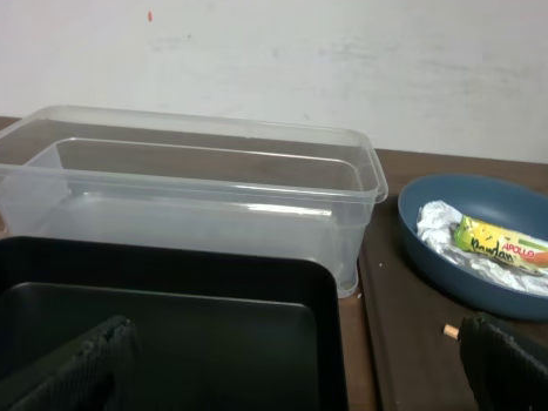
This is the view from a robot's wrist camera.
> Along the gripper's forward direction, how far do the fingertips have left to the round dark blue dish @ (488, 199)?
around 0.327 m
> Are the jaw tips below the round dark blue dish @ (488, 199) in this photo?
yes
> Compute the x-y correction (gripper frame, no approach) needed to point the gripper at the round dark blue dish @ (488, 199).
right 0.222 m; down 0.120 m
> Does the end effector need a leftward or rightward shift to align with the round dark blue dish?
right
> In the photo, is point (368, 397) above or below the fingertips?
below
